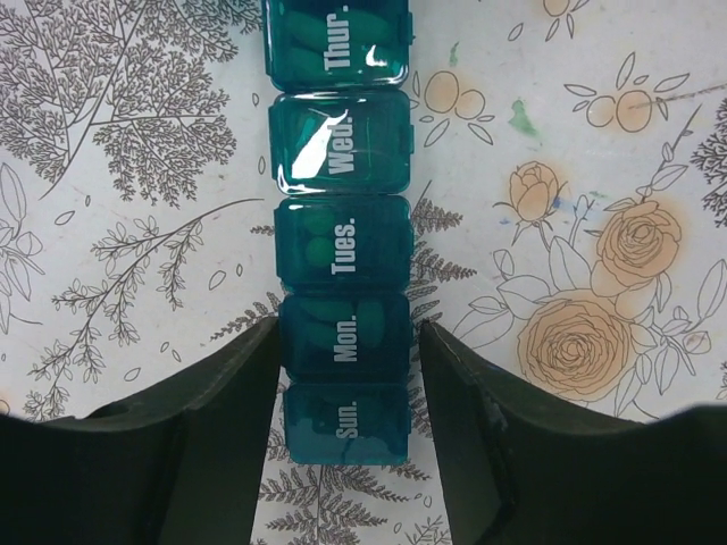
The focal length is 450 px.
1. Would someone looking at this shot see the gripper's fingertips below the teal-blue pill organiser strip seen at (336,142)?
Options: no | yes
yes
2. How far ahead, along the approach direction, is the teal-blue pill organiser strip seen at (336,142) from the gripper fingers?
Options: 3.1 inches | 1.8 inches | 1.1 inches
1.1 inches
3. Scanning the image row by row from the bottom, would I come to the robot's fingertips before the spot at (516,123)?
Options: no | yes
yes
